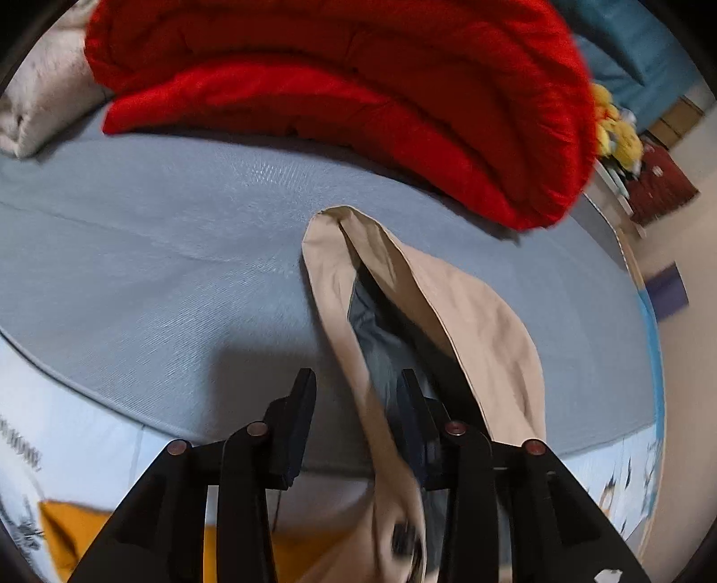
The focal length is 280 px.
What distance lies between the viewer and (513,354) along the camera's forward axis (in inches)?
7.04

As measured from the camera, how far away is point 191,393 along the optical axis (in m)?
0.141

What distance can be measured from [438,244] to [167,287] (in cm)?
23.8

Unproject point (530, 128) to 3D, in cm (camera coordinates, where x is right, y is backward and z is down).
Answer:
(14.5, -16.3, -14.7)

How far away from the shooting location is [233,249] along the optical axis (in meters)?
0.184

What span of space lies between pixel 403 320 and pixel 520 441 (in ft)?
0.363

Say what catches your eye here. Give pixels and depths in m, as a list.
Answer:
- grey bed sheet (157, 250): 0.161 m
- beige hood (448, 314): 0.144 m
- folded red quilt (358, 90): 0.180 m

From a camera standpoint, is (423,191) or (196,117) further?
(423,191)

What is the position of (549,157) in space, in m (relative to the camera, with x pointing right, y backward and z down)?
(0.174, -0.179, -0.133)

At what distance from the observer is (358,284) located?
18.0 cm

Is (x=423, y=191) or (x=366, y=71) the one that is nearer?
(x=366, y=71)

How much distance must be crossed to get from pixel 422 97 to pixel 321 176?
0.390 feet

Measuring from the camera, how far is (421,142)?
8.74 inches

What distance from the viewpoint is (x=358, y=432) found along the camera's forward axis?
6.66 inches

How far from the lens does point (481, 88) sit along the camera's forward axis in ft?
0.491

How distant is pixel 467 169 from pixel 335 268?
182 millimetres

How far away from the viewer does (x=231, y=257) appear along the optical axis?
18.2 centimetres

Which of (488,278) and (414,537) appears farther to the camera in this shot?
(488,278)
